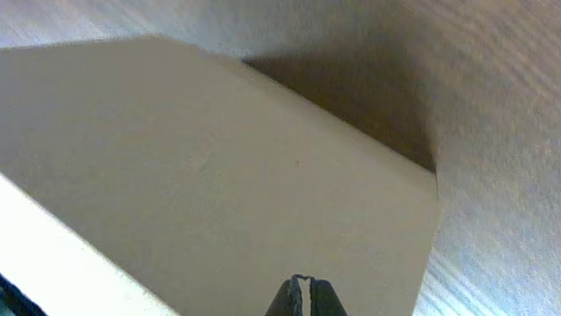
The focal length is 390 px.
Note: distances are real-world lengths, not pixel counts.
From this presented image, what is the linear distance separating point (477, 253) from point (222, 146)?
22.1 centimetres

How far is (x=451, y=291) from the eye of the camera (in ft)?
0.961

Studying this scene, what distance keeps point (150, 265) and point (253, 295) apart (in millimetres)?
31

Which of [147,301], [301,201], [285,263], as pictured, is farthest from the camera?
[301,201]

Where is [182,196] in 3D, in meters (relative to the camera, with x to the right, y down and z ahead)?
(-0.034, 0.014, 0.139)

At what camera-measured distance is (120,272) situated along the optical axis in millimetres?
109

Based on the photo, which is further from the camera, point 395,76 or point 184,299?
point 395,76

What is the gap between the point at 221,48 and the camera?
344 mm

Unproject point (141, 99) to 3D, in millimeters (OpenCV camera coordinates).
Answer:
(-64, -27, 184)

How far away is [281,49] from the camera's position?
0.323 m

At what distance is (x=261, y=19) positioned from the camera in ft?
1.073

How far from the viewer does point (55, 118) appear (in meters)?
0.152

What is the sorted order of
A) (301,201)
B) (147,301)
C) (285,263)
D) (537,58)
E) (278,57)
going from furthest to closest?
(278,57), (537,58), (301,201), (285,263), (147,301)

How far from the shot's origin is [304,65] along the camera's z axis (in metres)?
0.318

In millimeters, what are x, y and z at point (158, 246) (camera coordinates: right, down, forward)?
(-37, 27, 119)

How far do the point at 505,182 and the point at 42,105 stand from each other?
285 millimetres

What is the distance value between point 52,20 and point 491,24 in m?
0.416

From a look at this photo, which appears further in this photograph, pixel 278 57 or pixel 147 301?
pixel 278 57

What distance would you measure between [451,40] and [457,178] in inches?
4.04

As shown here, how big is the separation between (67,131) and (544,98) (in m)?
0.287

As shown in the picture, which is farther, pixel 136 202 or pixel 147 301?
pixel 136 202

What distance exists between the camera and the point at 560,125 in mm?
253

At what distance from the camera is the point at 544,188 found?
0.261 m
